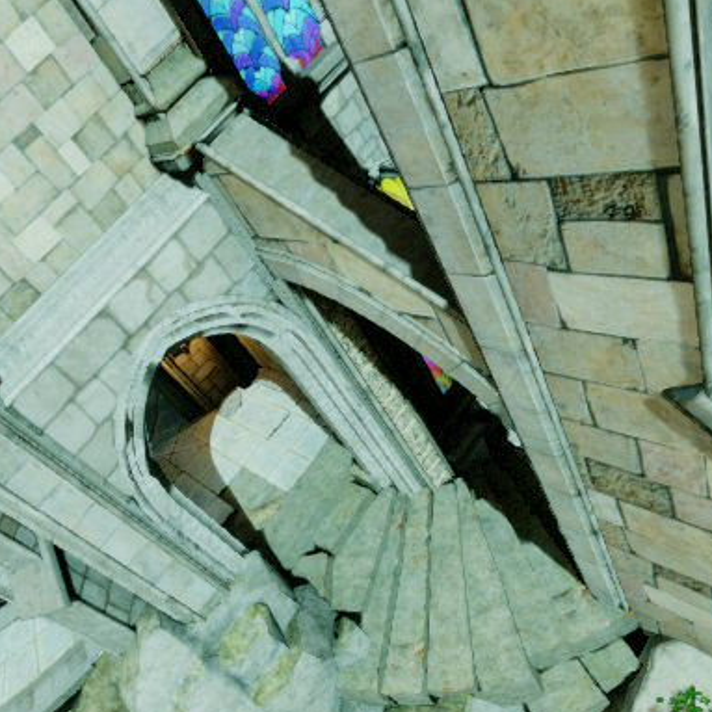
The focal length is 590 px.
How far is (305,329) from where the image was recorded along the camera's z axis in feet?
27.5

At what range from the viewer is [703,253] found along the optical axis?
3770mm

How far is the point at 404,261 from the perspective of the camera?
612 cm

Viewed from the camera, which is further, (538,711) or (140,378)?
(538,711)

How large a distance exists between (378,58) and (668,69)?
1705 mm

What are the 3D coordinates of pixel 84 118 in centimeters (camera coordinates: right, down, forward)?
(-290, -247, 644)

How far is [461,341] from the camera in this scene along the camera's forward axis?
6.31 meters

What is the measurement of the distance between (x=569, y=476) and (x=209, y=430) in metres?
9.11

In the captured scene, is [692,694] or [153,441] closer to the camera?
[692,694]

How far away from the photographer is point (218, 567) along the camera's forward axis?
8.04 meters

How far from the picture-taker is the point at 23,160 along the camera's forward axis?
609cm

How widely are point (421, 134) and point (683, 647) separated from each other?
8199mm

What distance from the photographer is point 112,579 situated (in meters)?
7.02

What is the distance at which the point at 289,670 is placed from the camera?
7.88 meters

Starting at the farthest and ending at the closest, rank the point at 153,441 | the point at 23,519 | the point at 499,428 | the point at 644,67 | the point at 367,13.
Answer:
the point at 153,441 > the point at 499,428 > the point at 23,519 > the point at 367,13 > the point at 644,67

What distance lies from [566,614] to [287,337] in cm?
600

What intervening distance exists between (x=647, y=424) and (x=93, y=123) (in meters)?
6.24

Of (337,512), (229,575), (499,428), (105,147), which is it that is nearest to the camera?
(105,147)

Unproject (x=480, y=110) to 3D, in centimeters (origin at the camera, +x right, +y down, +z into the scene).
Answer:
(74, -148, 407)

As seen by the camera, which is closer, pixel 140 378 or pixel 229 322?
pixel 140 378

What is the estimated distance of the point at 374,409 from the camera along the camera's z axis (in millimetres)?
9568

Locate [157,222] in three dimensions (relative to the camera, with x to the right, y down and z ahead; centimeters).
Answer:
(-232, -149, 692)

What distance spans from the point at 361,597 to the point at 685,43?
837cm
